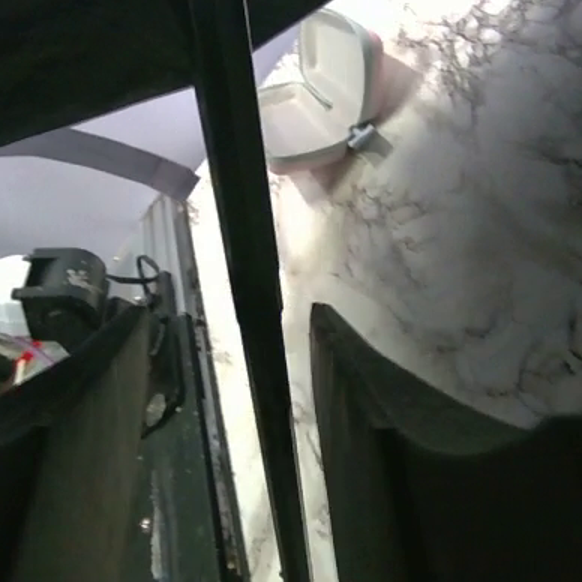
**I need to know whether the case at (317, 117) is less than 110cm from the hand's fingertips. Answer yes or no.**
Yes.

